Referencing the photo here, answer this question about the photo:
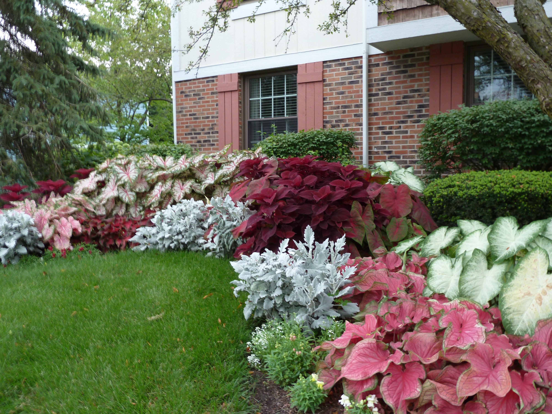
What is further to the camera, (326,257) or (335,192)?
(335,192)

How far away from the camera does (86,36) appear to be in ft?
23.1

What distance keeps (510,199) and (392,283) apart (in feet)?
6.34

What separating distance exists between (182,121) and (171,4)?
225 cm

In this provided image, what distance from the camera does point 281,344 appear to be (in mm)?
1904

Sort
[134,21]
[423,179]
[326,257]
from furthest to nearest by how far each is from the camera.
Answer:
[134,21] > [423,179] > [326,257]

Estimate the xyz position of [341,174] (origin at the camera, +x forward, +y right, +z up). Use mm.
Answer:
(3041, 480, 236)

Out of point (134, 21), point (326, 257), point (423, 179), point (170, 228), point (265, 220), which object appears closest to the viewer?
point (326, 257)

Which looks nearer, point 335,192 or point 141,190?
point 335,192

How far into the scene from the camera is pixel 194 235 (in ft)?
12.3

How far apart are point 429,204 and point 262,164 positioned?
5.30ft

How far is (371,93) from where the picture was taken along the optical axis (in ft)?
20.9

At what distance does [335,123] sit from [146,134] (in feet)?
33.7

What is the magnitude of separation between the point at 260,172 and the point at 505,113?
3096 millimetres

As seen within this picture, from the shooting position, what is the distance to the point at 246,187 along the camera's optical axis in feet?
10.0

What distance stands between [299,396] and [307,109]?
18.7 feet

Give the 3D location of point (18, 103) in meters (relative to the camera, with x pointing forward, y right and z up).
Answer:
(5.84, -3.60, 1.45)

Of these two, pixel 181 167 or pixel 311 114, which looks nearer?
pixel 181 167

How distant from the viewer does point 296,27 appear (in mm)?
6863

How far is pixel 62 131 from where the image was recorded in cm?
630

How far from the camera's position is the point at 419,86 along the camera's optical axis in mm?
6055

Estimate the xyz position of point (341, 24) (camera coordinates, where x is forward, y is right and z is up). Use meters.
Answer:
(6.52, 1.02, 2.86)

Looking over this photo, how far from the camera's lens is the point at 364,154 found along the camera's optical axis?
249 inches
